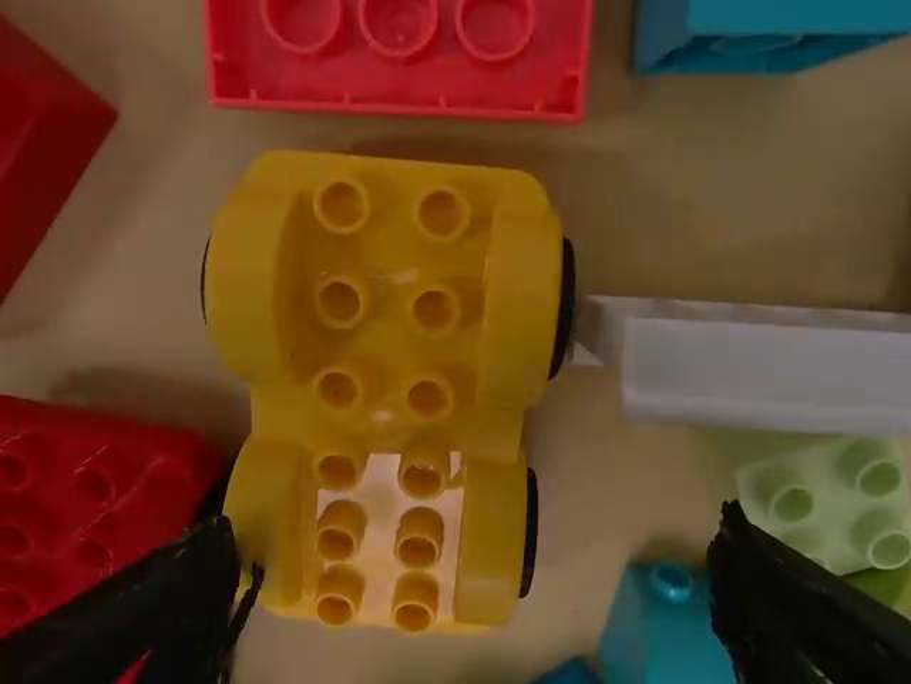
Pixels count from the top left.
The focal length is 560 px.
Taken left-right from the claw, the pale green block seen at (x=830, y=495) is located 7.1 cm to the right.
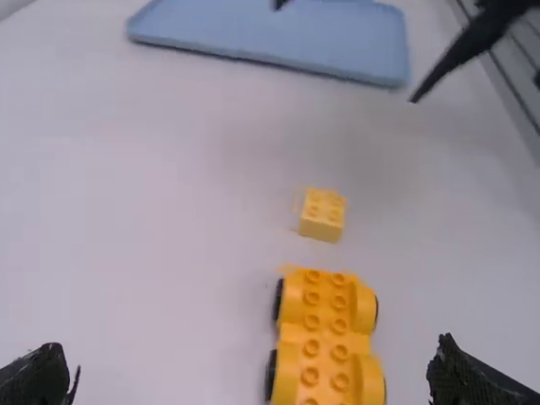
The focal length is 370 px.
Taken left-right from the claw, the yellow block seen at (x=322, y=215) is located 5.7 cm to the right.
